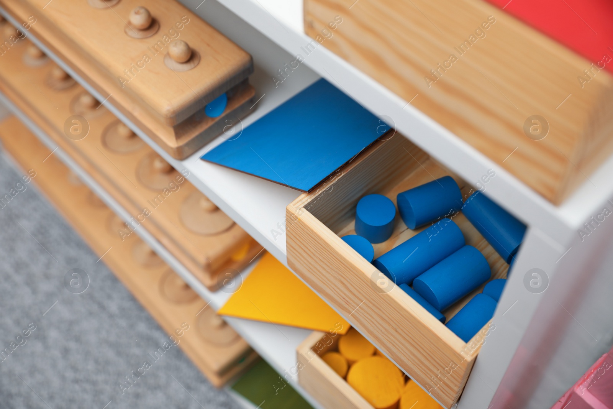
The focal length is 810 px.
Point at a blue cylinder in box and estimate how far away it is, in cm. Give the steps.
Pixel: (420, 252)
Opposite edges: (384, 273), (459, 230)
Size in pixels = √((459 - 384)² + (273 - 230)²) = 86 px
Physical size ≈ 5.6 cm
Depth = focal length × physical size / size in pixels = 810 × 5.6 / 86 = 52.7 cm
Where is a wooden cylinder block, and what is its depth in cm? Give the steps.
Pixel: (355, 346)
Opposite edges: (338, 340), (372, 353)
Size in pixels = √((372 - 338)² + (353 - 340)²) = 36 px
Physical size ≈ 2.9 cm
Depth = focal length × physical size / size in pixels = 810 × 2.9 / 36 = 65.2 cm
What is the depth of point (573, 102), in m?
0.35
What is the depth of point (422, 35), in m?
0.39
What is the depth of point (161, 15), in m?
0.61
